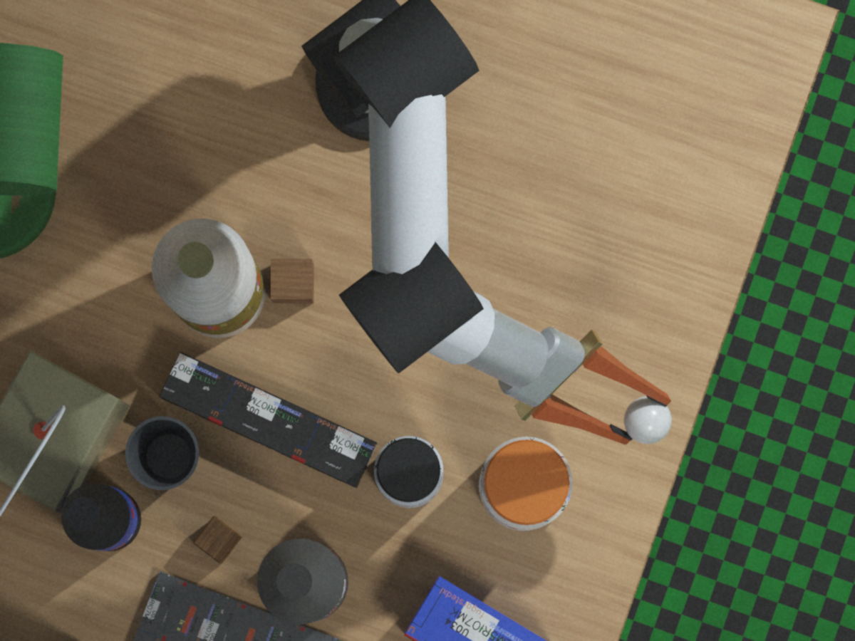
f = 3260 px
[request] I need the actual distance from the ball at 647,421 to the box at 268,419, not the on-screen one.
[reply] 1.2 feet
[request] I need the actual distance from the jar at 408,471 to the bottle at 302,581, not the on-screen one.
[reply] 0.7 feet
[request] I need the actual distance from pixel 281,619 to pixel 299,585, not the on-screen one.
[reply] 0.4 feet
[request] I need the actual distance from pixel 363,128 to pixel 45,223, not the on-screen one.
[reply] 1.0 feet
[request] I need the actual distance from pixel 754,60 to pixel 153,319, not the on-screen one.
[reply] 2.0 feet
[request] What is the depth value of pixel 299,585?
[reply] 9.1 feet
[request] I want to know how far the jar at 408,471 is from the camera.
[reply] 9.7 feet
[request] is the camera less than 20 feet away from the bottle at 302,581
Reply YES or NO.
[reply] YES
